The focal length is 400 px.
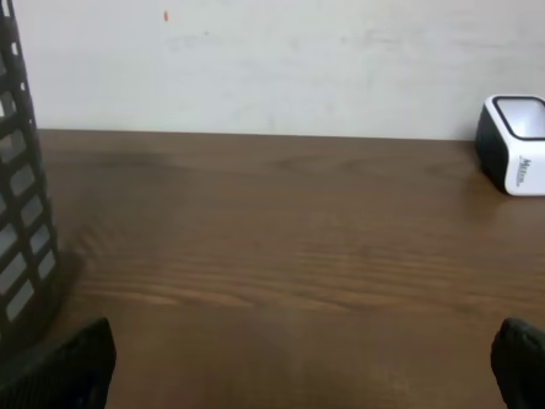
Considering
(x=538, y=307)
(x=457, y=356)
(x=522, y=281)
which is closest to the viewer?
(x=457, y=356)

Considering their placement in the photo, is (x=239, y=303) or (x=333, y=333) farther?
(x=239, y=303)

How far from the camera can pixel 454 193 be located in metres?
0.459

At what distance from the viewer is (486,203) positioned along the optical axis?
0.440 m

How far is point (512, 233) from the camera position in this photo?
39.1cm

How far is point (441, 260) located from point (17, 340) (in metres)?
0.340

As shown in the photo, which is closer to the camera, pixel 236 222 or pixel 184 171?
pixel 236 222

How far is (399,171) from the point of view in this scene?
505mm

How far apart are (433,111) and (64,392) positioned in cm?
59.0

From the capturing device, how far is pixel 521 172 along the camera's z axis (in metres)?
0.439

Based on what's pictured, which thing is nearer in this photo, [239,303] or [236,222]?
[239,303]

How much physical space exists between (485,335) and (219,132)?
46.5 centimetres

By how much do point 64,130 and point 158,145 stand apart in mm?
170

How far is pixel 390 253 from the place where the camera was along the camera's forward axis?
37.3cm

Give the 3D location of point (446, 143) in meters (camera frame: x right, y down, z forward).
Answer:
(0.259, -0.092, 0.576)

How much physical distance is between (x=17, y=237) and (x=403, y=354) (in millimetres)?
271

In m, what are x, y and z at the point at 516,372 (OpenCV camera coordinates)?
(0.052, 0.036, 0.082)

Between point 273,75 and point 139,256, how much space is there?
1.058 ft

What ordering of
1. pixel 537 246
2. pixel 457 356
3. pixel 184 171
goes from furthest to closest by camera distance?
1. pixel 184 171
2. pixel 537 246
3. pixel 457 356

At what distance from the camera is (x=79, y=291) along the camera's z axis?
0.344m

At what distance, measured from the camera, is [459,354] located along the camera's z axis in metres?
0.278

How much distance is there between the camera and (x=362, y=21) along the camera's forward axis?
1.690ft

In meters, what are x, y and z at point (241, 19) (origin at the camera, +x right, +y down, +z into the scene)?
(-0.041, -0.249, 0.533)
